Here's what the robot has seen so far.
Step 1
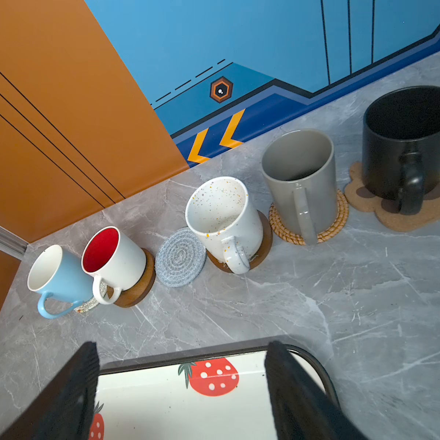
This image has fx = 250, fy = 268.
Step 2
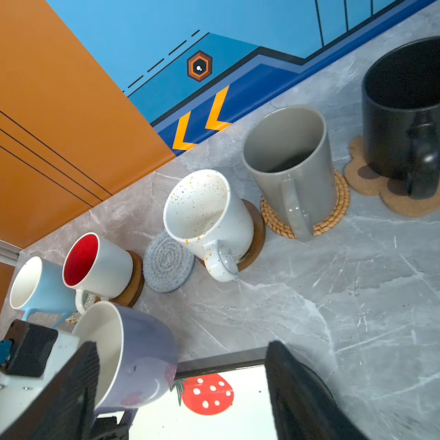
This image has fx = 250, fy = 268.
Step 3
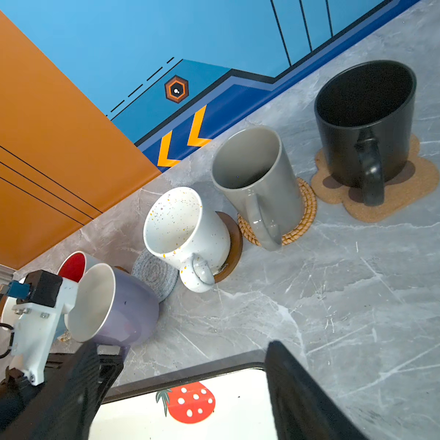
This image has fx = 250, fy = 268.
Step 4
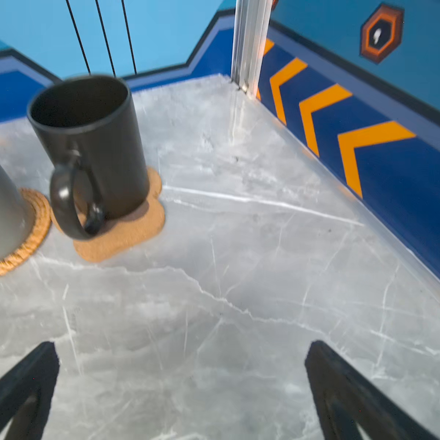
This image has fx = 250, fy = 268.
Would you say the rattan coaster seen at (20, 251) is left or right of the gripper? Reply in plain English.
To bring the tool in line with the rattan coaster seen at (20, 251), nudge it left.

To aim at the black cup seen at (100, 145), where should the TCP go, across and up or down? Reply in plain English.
The in-plane displacement between the gripper axis and the black cup seen at (100, 145) amounts to 6.1 centimetres to the left and 4.7 centimetres up.

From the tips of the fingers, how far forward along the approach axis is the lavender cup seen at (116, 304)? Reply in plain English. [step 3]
Moving straight along its axis, the tool tip reaches the level of the lavender cup seen at (116, 304) after 14.7 centimetres.

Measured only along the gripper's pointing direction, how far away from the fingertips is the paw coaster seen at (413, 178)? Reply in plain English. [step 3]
The approach-axis offset between the TCP and the paw coaster seen at (413, 178) is 19.0 centimetres.

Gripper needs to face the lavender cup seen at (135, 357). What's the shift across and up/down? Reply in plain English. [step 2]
The sideways and vertical offset from the gripper's axis to the lavender cup seen at (135, 357) is 4.2 centimetres to the left and 11.8 centimetres down.

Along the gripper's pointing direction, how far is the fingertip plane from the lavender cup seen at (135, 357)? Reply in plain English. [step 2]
The approach-axis offset between the TCP and the lavender cup seen at (135, 357) is 8.0 centimetres.

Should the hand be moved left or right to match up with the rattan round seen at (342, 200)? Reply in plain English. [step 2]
To line up with the rattan round seen at (342, 200), the gripper must shift right.

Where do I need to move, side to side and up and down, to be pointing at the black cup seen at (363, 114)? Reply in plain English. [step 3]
Pointing the fingers straight at the black cup seen at (363, 114) calls for a shift of 20.7 centimetres to the right and 5.5 centimetres up.

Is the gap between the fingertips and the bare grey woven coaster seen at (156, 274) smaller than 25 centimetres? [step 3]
no

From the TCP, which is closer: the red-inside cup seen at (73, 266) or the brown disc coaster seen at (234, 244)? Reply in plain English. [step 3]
Of the two candidates, the red-inside cup seen at (73, 266) and the brown disc coaster seen at (234, 244), the one nearest the TCP is the brown disc coaster.

